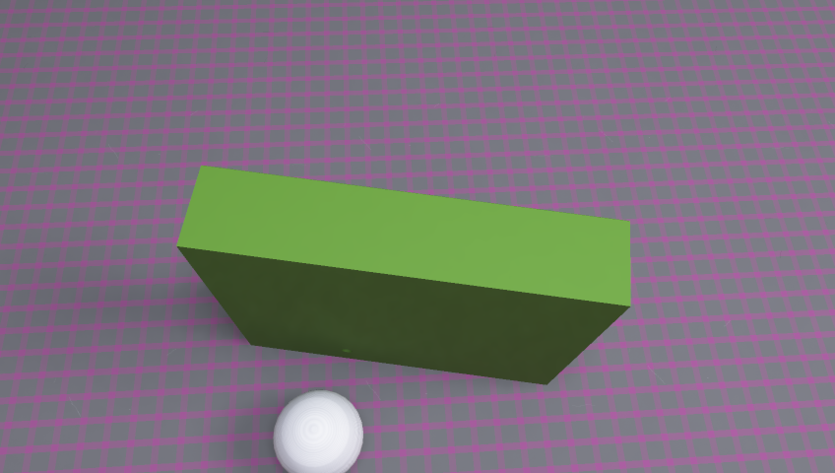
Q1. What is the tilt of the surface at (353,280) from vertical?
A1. 0°

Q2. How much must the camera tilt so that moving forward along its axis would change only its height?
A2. 24°

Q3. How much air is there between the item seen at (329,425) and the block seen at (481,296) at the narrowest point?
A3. 3.0 cm

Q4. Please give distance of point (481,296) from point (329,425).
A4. 14.3 cm

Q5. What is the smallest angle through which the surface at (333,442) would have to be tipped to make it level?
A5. 30°

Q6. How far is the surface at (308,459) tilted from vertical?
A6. 53°

